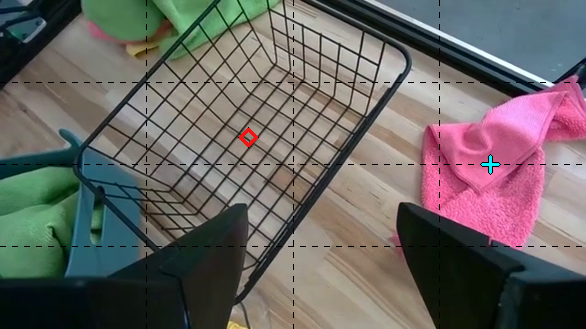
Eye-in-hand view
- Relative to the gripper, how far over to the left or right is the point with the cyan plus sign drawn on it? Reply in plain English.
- 205 millimeters to the right.
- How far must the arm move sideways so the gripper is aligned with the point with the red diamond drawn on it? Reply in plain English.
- Looks like 79 millimeters to the left.
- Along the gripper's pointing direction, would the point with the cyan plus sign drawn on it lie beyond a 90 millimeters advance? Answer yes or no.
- Yes.
